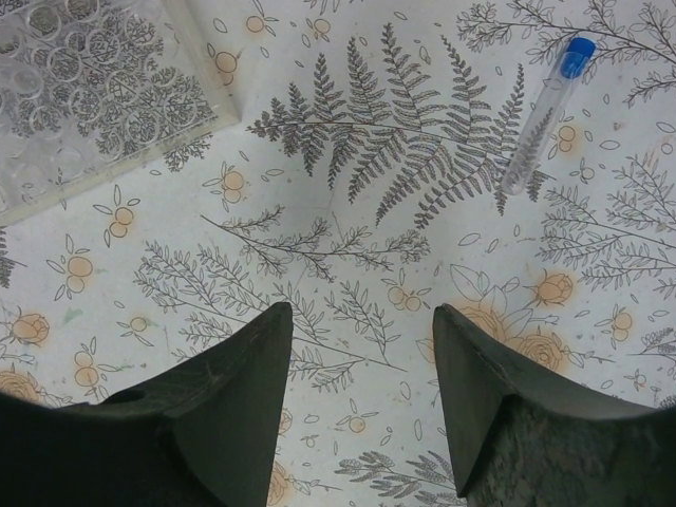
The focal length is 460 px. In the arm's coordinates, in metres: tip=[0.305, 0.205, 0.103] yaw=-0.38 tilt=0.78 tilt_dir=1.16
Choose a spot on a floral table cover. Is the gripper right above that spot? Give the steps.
Floral table cover: pixel (331, 210)
Where the gripper would land: (359, 275)
Gap right in the picture ≈ -0.015 m
Gap up in the picture ≈ 0.035 m
Picture right, in the arm's axes = (cos(yaw), sin(yaw)) = (cos(-0.38), sin(-0.38)) = (0.929, -0.371)
Picture up, in the arm's axes = (-sin(yaw), cos(yaw)) = (0.371, 0.929)
Move = gap right · picture right + gap up · picture up = -0.015 · (0.929, -0.371) + 0.035 · (0.371, 0.929) = (-0.001, 0.038) m
Target = tip + move = (0.305, 0.205) + (-0.001, 0.038) = (0.304, 0.243) m
Length of the move = √((-0.001)² + 0.038²) = 0.038 m
Lined up (within 0.02 m)? 0.038 ≥ 0.02, so no
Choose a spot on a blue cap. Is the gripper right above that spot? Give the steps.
Blue cap: pixel (579, 52)
Where the gripper would land: (359, 275)
Gap right in the picture ≈ 0.109 m
Gap up in the picture ≈ 0.112 m
Picture right, in the arm's axes = (cos(yaw), sin(yaw)) = (cos(-0.38), sin(-0.38)) = (0.929, -0.371)
Picture up, in the arm's axes = (-sin(yaw), cos(yaw)) = (0.371, 0.929)
Move = gap right · picture right + gap up · picture up = 0.109 · (0.929, -0.371) + 0.112 · (0.371, 0.929) = (0.143, 0.064) m
Target = tip + move = (0.305, 0.205) + (0.143, 0.064) = (0.448, 0.269) m
Length of the move = √(0.143² + 0.064²) = 0.157 m
Lined up (within 0.02 m)? 0.157 ≥ 0.02, so no
